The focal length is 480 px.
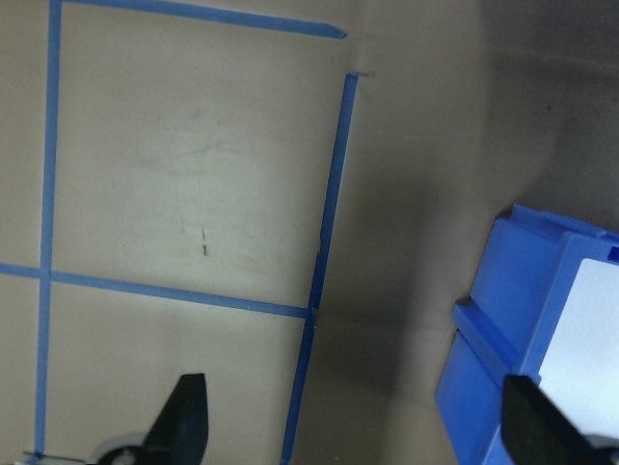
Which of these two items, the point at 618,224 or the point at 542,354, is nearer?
the point at 542,354

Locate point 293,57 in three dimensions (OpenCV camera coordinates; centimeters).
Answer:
(-1.3, -13.9, 38.3)

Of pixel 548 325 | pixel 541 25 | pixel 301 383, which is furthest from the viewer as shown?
pixel 301 383

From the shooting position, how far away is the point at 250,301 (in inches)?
16.77

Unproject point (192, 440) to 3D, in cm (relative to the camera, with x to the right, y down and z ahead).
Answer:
(-3.1, 5.5, 12.7)

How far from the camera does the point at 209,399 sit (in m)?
0.450

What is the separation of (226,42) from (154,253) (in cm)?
18.8

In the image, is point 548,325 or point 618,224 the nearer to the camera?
point 548,325

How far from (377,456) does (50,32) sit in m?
0.468

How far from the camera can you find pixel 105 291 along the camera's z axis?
429mm

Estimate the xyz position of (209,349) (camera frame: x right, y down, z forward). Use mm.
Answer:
(-92, 106, 439)

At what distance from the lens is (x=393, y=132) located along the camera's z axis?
0.393 meters

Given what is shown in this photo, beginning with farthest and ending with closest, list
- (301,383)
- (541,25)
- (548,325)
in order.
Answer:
1. (301,383)
2. (541,25)
3. (548,325)

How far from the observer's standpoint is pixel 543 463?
0.374ft

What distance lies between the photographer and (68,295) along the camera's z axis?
43.1 cm

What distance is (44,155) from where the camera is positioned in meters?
0.404

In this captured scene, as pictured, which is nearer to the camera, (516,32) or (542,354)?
(542,354)

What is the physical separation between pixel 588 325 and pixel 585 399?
0.231 ft

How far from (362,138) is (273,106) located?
0.078m

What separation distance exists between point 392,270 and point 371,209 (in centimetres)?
5.7

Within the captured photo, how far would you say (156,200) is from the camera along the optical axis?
0.410 meters

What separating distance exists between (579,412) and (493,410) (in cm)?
15.2

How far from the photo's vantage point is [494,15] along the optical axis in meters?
0.373
